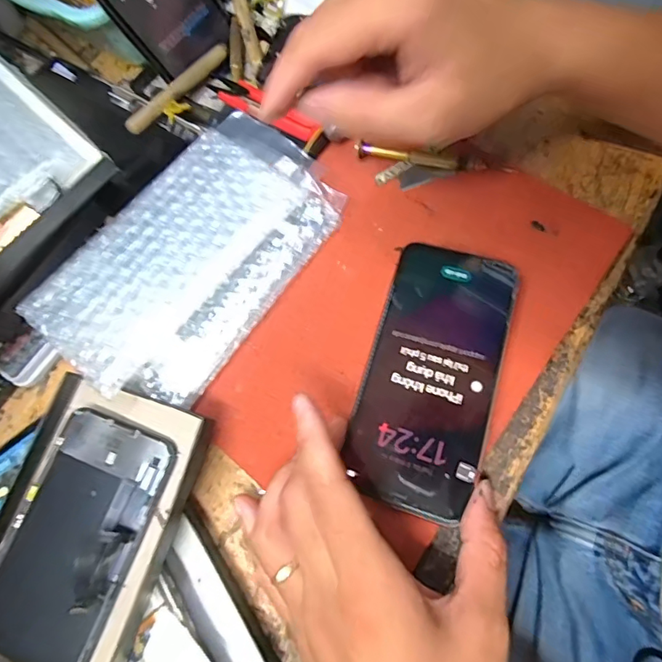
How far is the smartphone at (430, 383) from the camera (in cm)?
27.3
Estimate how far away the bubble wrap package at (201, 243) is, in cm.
30.7
